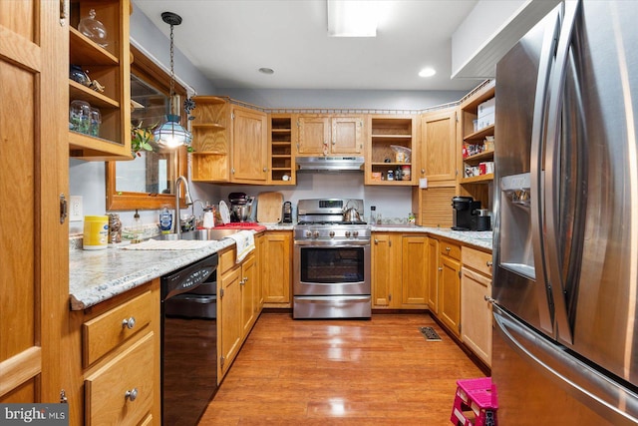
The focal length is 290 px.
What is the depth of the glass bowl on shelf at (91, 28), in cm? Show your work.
Opposite edges: (80, 19), (107, 45)
Real span ≈ 16.7 cm
Apparent span = sqrt((107 - 80)^2 + (45 - 19)^2) = 37 px
Distance from the camera = focal length * real span / apparent span = 290 * 16.7 / 37 = 130.9 cm
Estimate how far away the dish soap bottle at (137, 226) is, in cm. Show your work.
Opposite edges: (137, 209), (136, 243)
Real span ≈ 22.7 cm
Apparent span = sqrt((137 - 136)^2 + (243 - 209)^2) = 34 px
Distance from the camera = focal length * real span / apparent span = 290 * 22.7 / 34 = 193.6 cm
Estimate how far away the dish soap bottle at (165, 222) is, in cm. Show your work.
Opposite edges: (165, 208), (165, 233)
Real span ≈ 18.9 cm
Apparent span = 233 - 208 = 25 px
Distance from the camera = focal length * real span / apparent span = 290 * 18.9 / 25 = 219.2 cm
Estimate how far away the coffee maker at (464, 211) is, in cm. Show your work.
Opposite edges: (466, 196), (466, 230)
Real span ≈ 31.1 cm
Apparent span = 230 - 196 = 34 px
Distance from the camera = focal length * real span / apparent span = 290 * 31.1 / 34 = 265.3 cm
